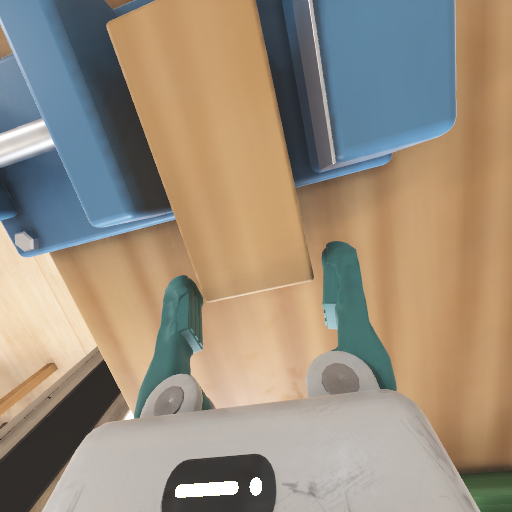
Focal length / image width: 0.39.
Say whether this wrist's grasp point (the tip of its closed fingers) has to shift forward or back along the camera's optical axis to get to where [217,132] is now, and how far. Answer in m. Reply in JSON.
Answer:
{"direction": "back", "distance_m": 0.035}

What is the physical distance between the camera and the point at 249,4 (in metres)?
0.075

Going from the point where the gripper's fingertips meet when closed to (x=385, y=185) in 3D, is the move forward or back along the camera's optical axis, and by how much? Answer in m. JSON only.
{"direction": "forward", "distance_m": 0.029}

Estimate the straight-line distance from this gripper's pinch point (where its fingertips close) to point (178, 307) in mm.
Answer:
45

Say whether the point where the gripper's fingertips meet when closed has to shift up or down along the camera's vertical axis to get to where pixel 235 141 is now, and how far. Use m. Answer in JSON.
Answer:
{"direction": "up", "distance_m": 0.057}

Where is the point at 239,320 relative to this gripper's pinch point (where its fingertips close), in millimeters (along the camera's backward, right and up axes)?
(-69, -16, -47)

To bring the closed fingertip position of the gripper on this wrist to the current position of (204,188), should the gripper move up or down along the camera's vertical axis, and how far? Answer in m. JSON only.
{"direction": "up", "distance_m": 0.040}

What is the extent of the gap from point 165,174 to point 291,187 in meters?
0.055

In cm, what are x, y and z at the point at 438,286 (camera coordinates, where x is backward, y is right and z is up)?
(-16.9, 14.2, -2.4)

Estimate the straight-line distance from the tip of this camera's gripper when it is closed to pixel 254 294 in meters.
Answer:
0.065

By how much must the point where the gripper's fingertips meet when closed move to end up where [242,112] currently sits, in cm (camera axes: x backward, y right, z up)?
(3.8, -0.7, 6.7)

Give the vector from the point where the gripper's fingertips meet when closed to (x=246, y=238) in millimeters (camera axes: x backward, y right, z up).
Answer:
(24, -6, 18)

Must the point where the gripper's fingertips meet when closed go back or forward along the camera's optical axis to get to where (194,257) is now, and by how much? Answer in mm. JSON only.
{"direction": "back", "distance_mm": 19}

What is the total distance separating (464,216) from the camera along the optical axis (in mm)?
153

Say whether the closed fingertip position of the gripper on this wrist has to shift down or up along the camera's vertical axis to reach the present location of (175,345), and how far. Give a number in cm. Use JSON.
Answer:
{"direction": "down", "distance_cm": 2.5}

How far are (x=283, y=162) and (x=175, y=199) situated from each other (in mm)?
49

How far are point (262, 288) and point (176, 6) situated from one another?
0.113 m

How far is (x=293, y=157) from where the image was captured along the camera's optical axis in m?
0.133

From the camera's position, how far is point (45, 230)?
161 millimetres

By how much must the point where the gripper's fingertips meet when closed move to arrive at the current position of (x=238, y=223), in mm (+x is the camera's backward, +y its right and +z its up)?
(26, -9, 25)
